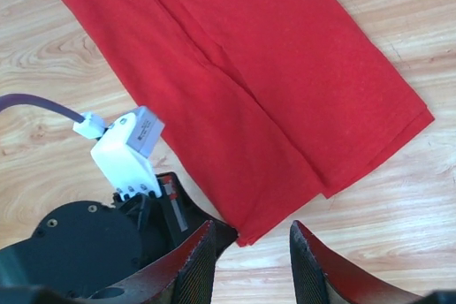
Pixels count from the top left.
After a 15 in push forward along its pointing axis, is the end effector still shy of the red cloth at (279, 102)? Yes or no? No
